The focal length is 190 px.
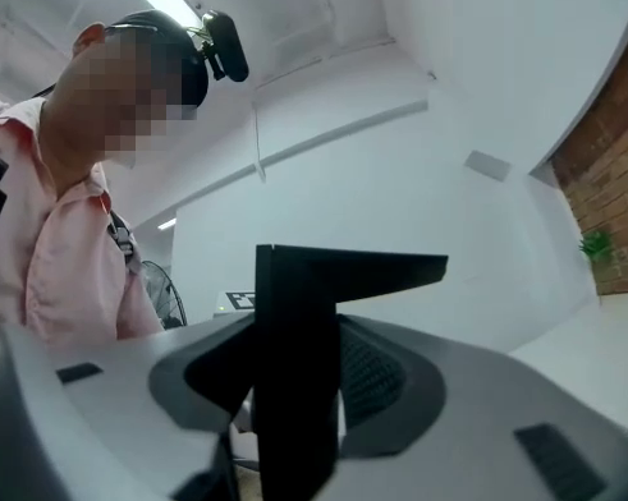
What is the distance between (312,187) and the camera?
3.772 feet

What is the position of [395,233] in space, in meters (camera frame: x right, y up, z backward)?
(0.412, 0.079, -0.940)

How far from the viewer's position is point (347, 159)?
43.82 inches

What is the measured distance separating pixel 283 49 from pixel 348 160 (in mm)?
1492

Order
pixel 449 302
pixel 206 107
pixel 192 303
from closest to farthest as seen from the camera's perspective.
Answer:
pixel 449 302
pixel 192 303
pixel 206 107

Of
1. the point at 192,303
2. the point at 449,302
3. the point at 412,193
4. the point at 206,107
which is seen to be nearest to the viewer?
the point at 449,302

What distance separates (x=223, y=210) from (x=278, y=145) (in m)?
0.654

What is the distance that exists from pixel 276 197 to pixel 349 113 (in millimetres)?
780

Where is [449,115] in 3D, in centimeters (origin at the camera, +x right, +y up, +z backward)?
(82.7, 75.4, -85.0)

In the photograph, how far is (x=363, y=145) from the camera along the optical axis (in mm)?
1094

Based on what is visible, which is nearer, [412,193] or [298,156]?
[412,193]

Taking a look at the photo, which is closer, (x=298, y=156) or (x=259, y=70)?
(x=298, y=156)

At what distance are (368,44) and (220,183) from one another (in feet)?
6.213

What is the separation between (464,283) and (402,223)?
413 millimetres

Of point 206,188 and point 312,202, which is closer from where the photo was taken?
point 312,202

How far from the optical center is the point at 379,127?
42.54 inches

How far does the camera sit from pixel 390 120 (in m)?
1.060

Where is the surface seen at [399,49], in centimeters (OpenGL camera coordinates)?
(80.0, 168.1, -105.9)

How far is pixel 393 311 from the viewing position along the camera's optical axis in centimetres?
86.9

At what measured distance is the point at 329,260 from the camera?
10.6 cm

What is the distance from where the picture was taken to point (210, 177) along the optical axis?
1442 millimetres

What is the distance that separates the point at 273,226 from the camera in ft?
3.879

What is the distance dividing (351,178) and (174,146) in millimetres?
2131
